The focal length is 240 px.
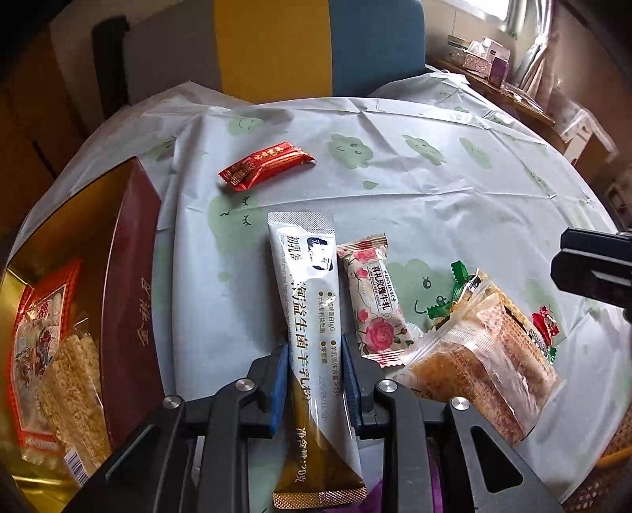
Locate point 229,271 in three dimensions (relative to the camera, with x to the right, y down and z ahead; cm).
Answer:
(-5.2, -0.2, 14.3)

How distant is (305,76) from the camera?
599mm

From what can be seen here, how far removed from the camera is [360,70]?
1.948ft

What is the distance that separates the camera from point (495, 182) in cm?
20.9

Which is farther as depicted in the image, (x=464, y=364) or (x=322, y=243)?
(x=322, y=243)

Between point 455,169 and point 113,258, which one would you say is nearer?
point 113,258

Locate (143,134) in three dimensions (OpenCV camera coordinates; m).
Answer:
(-0.289, -0.239, 0.283)

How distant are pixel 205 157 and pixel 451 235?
0.221 m

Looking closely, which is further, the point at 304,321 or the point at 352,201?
the point at 352,201

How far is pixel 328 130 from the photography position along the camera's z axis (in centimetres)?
23.2

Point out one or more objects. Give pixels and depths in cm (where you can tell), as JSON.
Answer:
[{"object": "green wrapper", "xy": [454, 292]}, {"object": "pale cloud-print cloth", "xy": [434, 197], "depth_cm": 18.5}, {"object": "long red candy", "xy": [266, 166], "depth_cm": 17.7}, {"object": "cracker packet", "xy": [481, 362], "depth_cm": 8.3}, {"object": "rose-print packet", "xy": [373, 299], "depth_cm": 12.2}, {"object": "open dark red box", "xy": [134, 245], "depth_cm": 11.6}]

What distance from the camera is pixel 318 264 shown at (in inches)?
5.02

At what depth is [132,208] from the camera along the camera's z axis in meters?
0.121

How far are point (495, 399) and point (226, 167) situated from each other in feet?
0.820

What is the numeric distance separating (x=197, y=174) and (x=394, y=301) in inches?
7.11

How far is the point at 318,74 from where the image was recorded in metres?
0.600

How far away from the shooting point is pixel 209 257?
0.145m

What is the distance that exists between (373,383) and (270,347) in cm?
6.2
